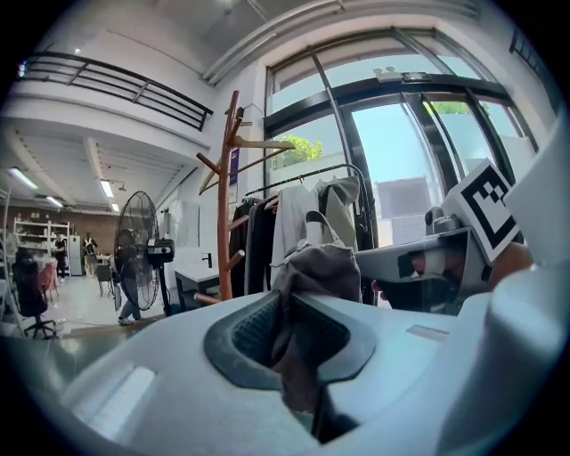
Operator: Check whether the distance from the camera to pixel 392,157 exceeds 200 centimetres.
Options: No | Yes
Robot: No
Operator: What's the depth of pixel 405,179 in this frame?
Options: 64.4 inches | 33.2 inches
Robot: 33.2 inches
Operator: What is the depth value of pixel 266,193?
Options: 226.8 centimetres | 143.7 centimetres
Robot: 143.7 centimetres
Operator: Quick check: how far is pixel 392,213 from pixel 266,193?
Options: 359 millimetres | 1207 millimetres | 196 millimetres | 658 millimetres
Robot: 1207 millimetres
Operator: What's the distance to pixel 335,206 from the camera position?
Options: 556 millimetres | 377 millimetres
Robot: 556 millimetres
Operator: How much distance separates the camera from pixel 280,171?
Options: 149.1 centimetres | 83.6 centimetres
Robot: 149.1 centimetres
